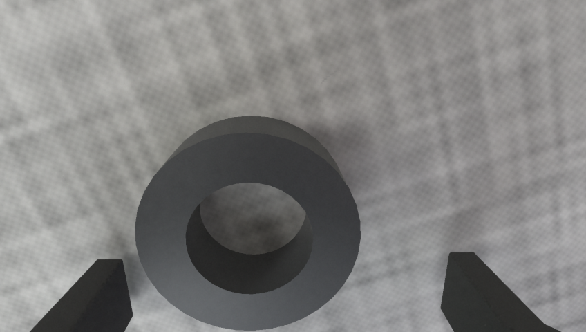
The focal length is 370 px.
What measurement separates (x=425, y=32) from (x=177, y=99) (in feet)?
0.223

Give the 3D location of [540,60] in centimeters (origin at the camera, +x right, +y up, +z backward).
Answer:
(6.8, 2.9, -10.1)

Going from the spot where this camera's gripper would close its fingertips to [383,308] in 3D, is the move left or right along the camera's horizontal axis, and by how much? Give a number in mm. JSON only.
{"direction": "right", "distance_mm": 32}

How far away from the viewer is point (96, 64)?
0.312 feet

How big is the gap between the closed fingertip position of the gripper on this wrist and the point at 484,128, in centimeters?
7.4

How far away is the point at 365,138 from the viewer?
10.6 cm

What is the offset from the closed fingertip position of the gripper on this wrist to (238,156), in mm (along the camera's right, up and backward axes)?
(-11, 39, 28)

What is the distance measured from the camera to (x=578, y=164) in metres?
0.112

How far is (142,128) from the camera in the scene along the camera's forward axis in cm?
10.1

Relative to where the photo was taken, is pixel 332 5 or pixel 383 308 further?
pixel 383 308

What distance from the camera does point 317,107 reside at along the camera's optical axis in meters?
0.102

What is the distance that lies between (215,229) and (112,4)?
6.6 cm

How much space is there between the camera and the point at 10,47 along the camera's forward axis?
0.304ft

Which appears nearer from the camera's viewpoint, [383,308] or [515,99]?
[515,99]

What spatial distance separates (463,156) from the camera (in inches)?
4.30

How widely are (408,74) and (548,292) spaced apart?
0.307 ft

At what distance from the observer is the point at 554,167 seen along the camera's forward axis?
11.2 centimetres

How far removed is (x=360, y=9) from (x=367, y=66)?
14 millimetres

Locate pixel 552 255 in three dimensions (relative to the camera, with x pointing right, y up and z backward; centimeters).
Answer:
(8.6, -3.0, -12.3)

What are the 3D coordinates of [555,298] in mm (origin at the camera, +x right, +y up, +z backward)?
(92, -46, -129)

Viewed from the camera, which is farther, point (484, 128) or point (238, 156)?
point (484, 128)

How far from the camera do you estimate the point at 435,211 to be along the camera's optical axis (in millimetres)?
115

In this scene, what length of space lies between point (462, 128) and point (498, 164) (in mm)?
17

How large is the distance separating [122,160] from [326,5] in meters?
0.069
